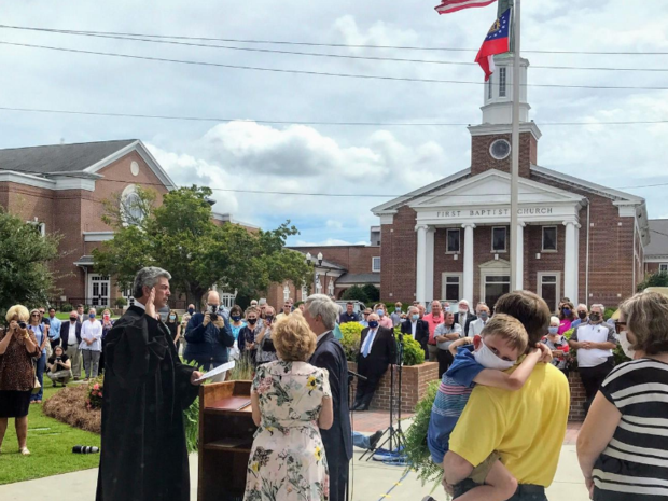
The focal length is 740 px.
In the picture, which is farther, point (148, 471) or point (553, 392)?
point (148, 471)

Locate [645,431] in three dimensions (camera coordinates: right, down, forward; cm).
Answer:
(136, 79, 328)

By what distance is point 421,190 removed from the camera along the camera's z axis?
157 feet

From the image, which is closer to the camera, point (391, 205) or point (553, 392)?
point (553, 392)

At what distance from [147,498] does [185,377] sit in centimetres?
88

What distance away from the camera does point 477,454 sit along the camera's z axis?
319 cm

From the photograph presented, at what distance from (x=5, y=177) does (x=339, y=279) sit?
30859 mm

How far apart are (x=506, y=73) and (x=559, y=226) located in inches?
389

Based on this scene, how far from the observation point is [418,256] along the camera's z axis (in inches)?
1849

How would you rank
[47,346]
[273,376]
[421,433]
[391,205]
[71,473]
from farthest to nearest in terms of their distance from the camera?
[391,205] > [47,346] > [71,473] > [421,433] > [273,376]

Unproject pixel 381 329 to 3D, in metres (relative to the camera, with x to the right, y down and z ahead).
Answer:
(0.84, 1.38, 12.95)

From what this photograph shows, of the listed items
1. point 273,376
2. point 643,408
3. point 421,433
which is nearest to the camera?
point 643,408

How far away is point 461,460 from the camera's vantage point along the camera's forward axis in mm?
3230

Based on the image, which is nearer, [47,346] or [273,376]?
[273,376]

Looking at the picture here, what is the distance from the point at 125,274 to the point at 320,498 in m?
39.7

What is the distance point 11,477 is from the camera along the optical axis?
24.8 feet

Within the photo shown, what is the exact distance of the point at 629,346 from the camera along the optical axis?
3.60 meters

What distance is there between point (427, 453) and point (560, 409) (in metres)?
2.64

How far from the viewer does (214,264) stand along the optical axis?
3987cm

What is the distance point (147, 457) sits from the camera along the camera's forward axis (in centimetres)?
512

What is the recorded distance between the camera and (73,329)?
17767 millimetres

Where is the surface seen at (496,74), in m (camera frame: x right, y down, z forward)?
(9.80, -10.64, 45.28)

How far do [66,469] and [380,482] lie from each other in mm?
3514
